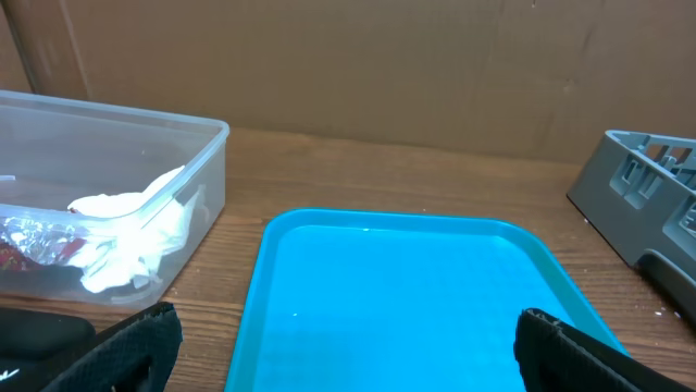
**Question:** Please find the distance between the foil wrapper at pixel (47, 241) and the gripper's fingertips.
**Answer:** 273 millimetres

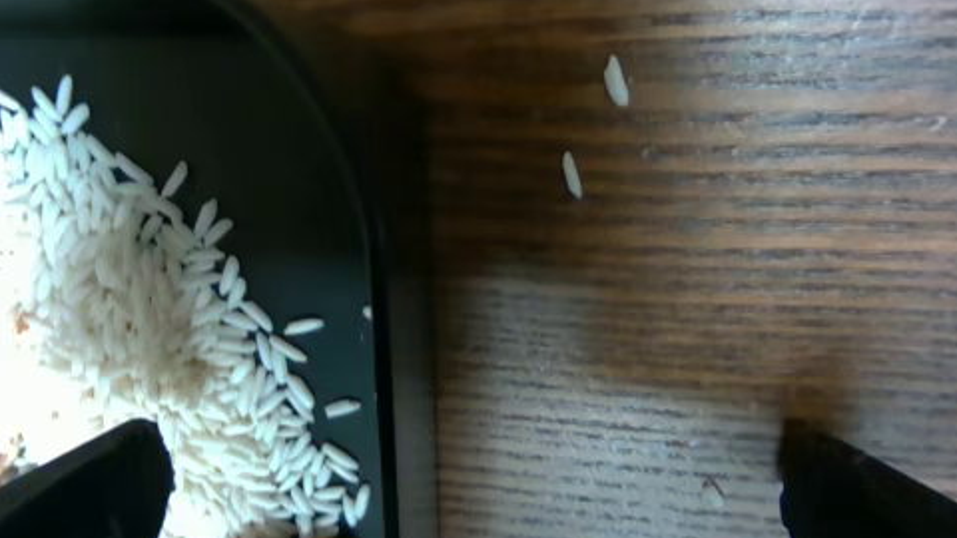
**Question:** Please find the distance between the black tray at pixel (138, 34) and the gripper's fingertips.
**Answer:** 81 millimetres

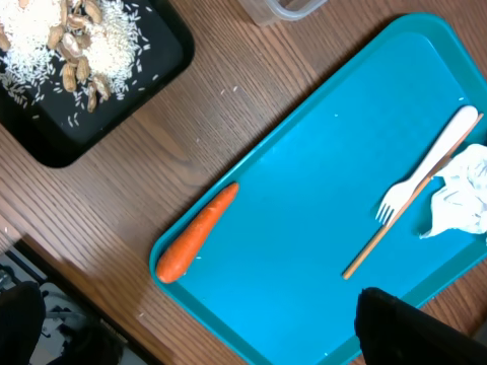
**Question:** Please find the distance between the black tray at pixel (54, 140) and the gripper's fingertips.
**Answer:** 300 millimetres

